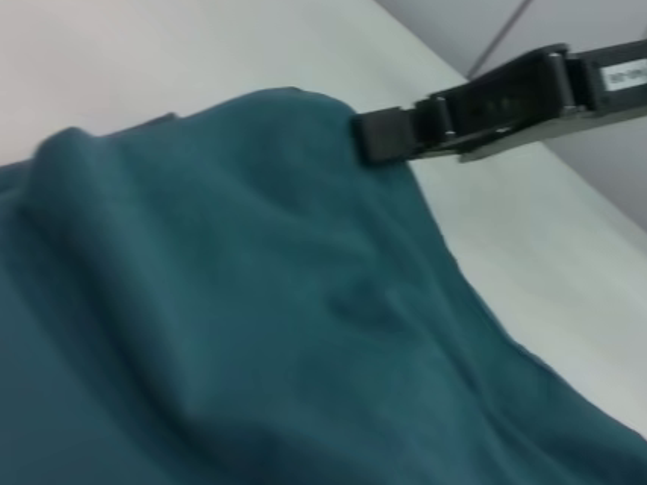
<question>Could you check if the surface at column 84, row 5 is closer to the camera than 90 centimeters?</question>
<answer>yes</answer>
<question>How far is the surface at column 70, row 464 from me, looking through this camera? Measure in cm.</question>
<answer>24.0 centimeters</answer>
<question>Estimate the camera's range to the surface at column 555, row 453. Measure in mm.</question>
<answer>367 millimeters</answer>
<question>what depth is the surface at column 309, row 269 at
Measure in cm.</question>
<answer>34.9 centimeters</answer>
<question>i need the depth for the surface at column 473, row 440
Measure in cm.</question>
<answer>34.0 centimeters</answer>
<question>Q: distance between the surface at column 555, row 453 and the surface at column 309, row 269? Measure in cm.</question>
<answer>12.4 centimeters</answer>
